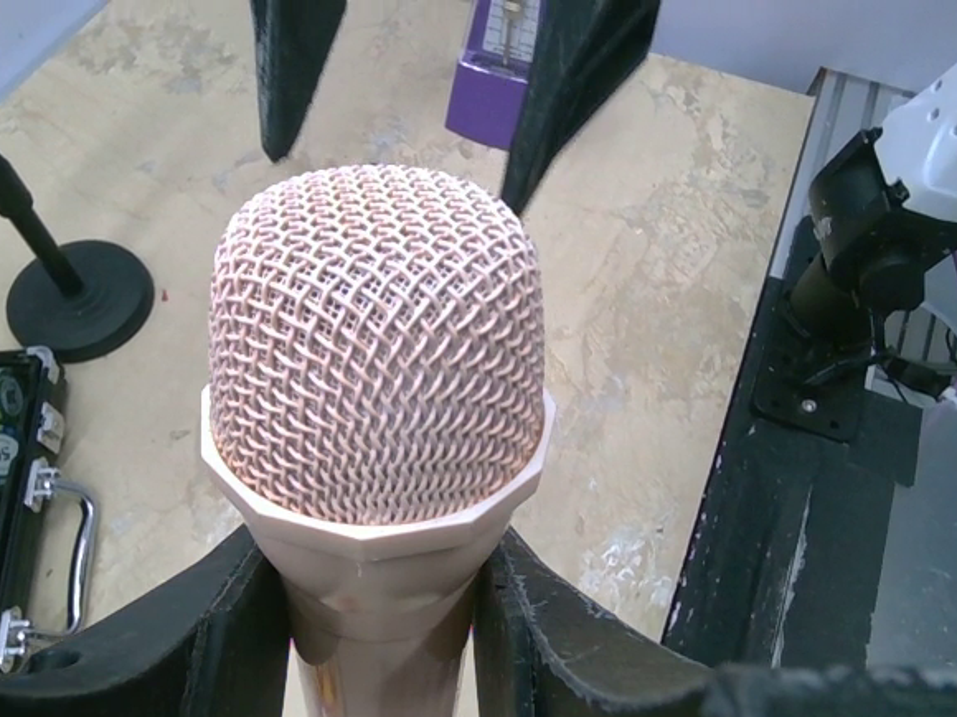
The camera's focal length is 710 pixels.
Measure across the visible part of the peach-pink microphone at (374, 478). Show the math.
Actual size ~ 4.2 cm
Edge pixels: (215, 478), (538, 478)
Size in the image = 538 - 215 = 323 px
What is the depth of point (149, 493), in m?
0.477
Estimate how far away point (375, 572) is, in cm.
9.2
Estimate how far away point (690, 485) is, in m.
0.479
